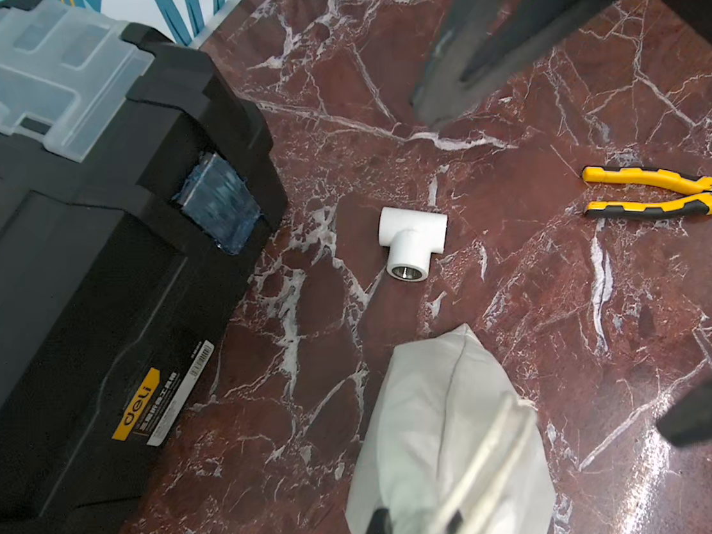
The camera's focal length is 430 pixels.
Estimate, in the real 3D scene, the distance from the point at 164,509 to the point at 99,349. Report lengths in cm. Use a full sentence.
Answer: A straight line from the point at 164,509 to the point at 99,349 would be 16.4 cm long.
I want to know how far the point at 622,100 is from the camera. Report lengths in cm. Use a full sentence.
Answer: From the viewpoint of this photo, the point at 622,100 is 44.1 cm away.
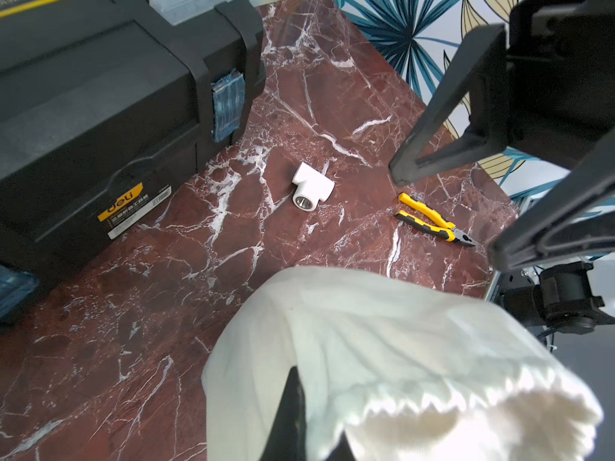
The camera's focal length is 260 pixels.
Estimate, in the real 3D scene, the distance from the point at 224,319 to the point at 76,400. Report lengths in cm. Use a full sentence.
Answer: A straight line from the point at 224,319 to the point at 76,400 would be 15.2 cm long.
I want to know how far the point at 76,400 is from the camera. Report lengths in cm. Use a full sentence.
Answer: From the viewpoint of this photo, the point at 76,400 is 25.3 cm away.
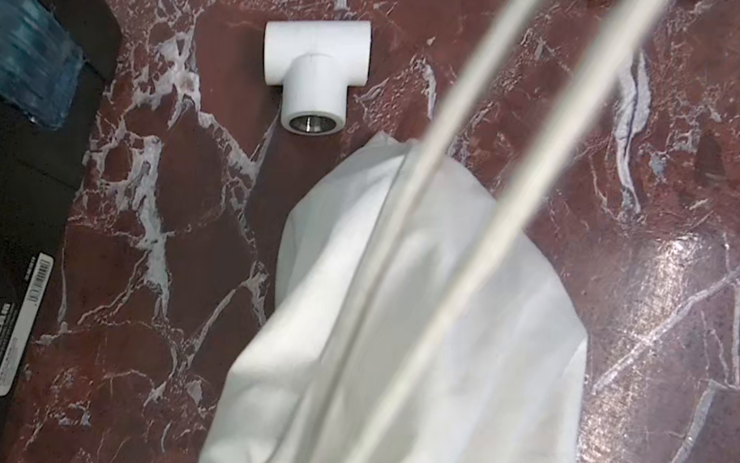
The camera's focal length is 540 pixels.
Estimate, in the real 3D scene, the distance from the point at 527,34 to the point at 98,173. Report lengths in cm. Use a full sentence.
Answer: A straight line from the point at 527,34 to the point at 98,173 would be 28.1 cm long.
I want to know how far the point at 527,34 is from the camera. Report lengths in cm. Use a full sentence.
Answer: From the viewpoint of this photo, the point at 527,34 is 36.7 cm away.
